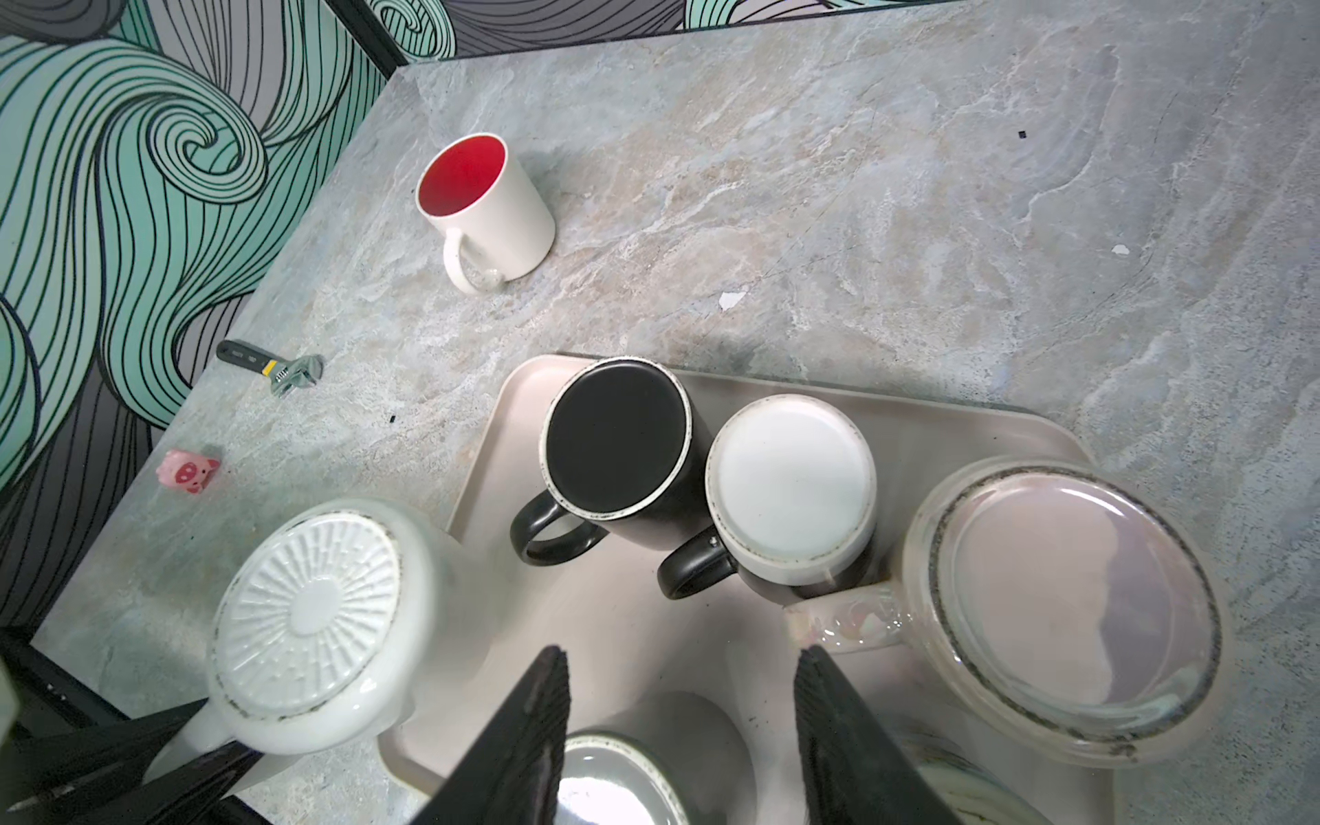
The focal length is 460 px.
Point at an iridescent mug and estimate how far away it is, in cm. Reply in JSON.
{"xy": [1064, 600], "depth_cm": 13.7}
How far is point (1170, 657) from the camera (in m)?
0.126
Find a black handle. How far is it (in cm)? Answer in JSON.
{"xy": [699, 566], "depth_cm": 22.2}
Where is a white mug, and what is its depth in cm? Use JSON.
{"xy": [315, 621], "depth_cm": 18.2}
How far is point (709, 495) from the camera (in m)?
0.194
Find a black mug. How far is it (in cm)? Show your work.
Pixel: (614, 435)
Opposite edges: (609, 358), (609, 532)
Span in the image = 532 - 358 = 174 px
Physical span: about 8.1 cm
Depth = focal length * physical span / span in the image = 460 * 8.1 / 174 = 21.4 cm
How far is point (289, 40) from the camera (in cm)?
56.7
